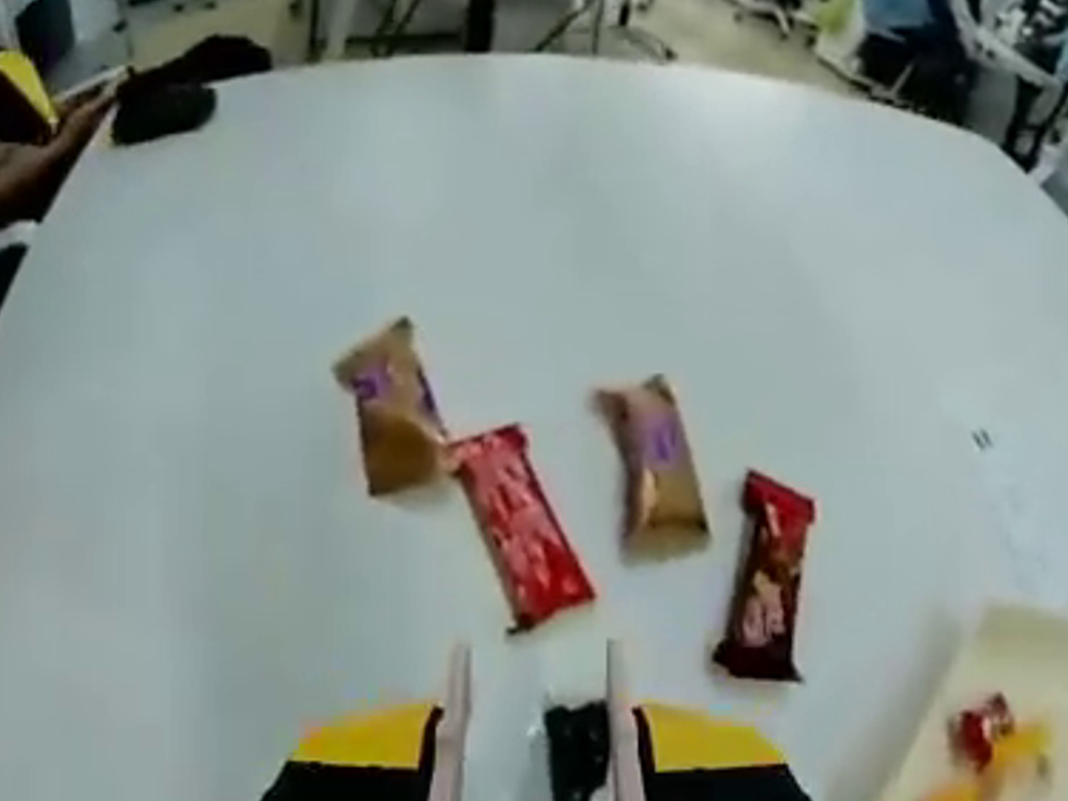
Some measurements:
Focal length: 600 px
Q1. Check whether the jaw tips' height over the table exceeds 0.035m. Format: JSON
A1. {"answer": true}

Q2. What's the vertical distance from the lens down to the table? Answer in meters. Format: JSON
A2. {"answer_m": 0.218}

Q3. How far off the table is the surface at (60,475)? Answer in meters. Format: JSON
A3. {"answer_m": 0.000}

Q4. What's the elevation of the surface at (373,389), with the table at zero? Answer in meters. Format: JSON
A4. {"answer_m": 0.024}

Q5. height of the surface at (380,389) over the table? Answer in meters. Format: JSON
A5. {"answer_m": 0.025}

